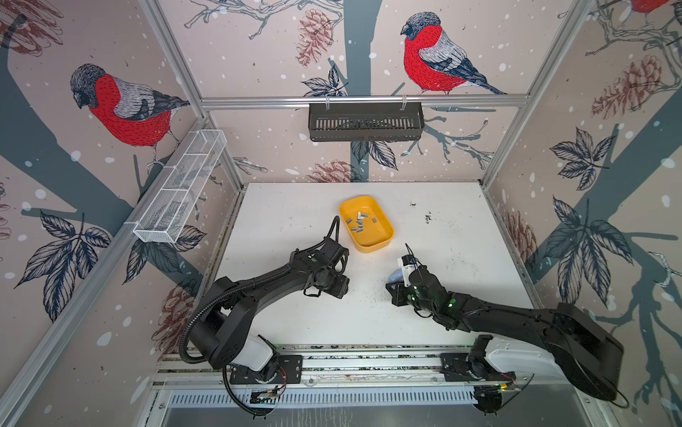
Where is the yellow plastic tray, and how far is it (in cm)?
(368, 228), 107.6 cm
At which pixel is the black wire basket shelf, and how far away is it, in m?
(337, 124), 1.080 m
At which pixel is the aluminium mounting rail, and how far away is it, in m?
(367, 367), 0.764 m
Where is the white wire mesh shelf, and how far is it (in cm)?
(162, 219), 71.6 cm
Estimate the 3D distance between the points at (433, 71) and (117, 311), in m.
1.155
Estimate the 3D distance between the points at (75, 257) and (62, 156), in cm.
21.1
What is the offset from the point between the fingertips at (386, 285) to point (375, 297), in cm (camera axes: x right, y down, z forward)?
-3.3, 5.2, 3.3
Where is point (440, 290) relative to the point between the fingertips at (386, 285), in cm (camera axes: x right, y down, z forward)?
11.0, -4.8, -19.3
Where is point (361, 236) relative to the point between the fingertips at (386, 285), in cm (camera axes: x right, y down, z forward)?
-7.6, -14.0, 18.3
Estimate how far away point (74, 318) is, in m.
0.498
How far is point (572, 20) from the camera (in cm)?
74.6
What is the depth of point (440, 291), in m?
0.662
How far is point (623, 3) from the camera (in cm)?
61.9
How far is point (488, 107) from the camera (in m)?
0.989
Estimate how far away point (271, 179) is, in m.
1.253
